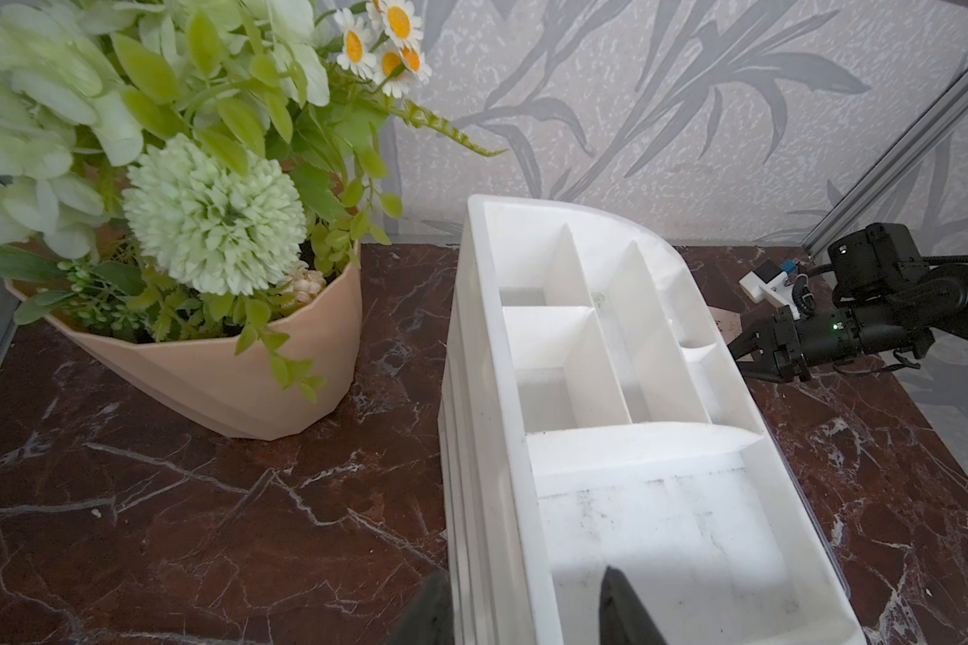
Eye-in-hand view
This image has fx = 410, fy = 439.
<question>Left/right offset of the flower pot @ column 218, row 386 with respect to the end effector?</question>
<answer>left by 20.4 centimetres</answer>
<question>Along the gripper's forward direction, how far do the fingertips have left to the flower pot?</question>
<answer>17.2 centimetres</answer>
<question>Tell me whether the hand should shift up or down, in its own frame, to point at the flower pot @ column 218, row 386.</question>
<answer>down</answer>
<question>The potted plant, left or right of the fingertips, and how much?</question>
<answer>left by 13.7 centimetres</answer>
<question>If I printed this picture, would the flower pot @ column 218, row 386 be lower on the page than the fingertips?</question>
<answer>no</answer>
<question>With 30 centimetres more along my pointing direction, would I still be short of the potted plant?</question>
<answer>no</answer>
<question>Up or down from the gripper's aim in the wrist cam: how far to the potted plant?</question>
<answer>up by 7.9 centimetres</answer>
